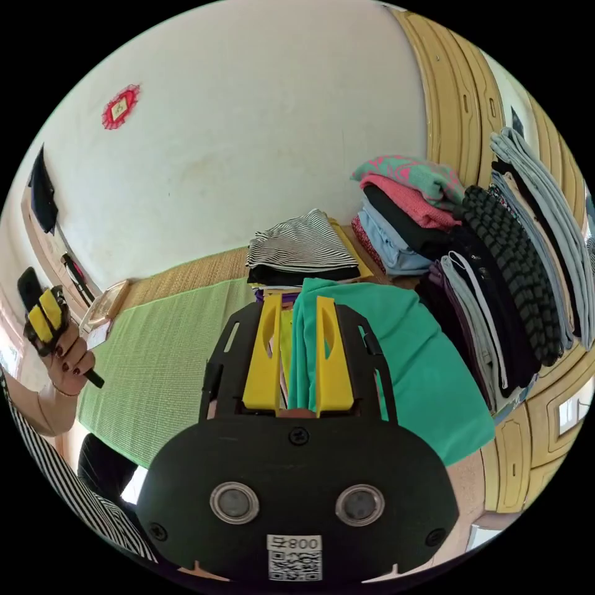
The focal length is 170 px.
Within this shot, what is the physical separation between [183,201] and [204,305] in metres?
0.624

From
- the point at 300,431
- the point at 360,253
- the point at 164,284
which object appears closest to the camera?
the point at 300,431

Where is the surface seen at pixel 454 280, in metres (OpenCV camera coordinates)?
(0.450, -0.063, 0.389)

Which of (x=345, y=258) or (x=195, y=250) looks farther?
(x=195, y=250)

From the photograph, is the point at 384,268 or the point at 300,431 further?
the point at 384,268

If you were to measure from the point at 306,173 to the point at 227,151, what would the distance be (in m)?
0.424

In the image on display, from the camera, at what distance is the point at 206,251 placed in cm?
100.8

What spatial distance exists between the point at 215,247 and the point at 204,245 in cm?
7.5

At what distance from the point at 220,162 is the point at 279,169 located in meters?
0.310

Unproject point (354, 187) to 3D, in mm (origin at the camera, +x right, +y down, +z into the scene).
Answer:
(304, -640, 829)

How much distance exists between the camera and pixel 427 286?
1.553 ft

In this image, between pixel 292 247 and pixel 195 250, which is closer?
pixel 292 247

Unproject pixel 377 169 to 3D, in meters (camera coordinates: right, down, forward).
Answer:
(0.312, -0.537, 0.549)

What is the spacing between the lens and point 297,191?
32.77 inches

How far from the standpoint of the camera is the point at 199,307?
727mm

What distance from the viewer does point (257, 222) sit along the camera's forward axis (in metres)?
0.932

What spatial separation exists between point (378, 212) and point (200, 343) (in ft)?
2.992

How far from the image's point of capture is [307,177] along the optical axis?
0.780 meters

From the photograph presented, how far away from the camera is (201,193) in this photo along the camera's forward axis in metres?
0.751

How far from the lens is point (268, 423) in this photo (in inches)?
1.88

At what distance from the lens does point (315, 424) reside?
0.048 meters

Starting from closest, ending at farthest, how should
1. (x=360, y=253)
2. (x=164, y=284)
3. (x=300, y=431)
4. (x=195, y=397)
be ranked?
(x=300, y=431) → (x=195, y=397) → (x=360, y=253) → (x=164, y=284)

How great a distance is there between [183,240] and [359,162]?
1.127 meters
